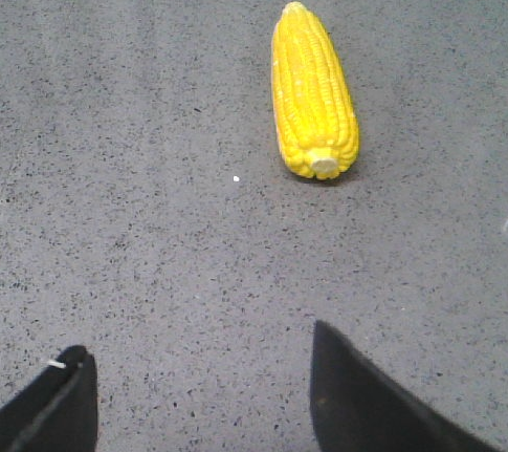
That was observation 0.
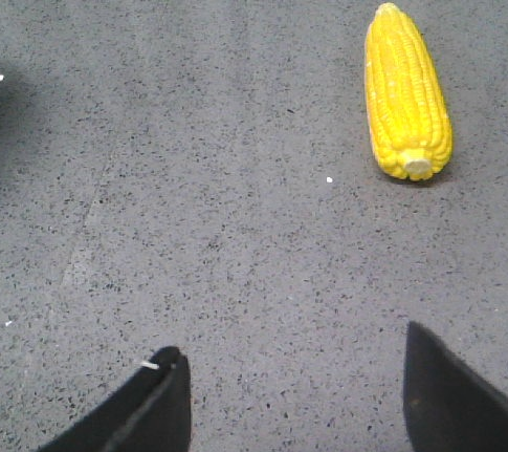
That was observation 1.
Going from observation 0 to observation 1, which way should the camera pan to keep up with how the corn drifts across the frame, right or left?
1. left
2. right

2.

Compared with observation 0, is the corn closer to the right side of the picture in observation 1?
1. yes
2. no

1.

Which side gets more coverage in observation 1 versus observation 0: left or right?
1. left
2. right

1.

